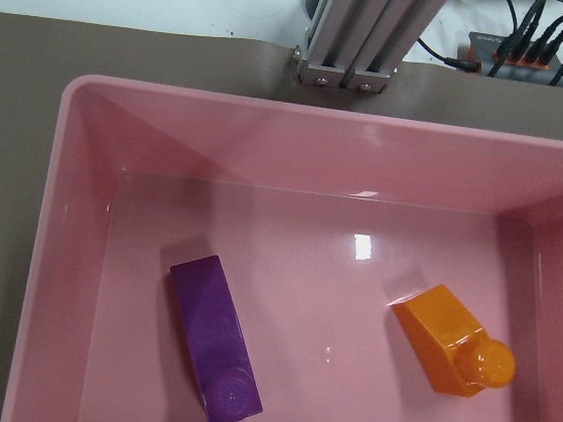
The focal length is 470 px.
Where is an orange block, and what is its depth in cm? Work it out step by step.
Position in the image: (463, 362)
Endpoints: (431, 289), (482, 389)
Size in the image = sqrt((482 - 431)^2 + (389 - 289)^2) = 112 px
Real size: about 6.6 cm
Depth = focal length * real size / size in the image = 470 * 6.6 / 112 = 27.7 cm
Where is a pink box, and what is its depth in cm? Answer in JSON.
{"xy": [333, 214], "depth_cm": 33.2}
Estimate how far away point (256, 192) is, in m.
0.33
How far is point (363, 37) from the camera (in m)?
0.30
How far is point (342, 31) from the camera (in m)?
0.29
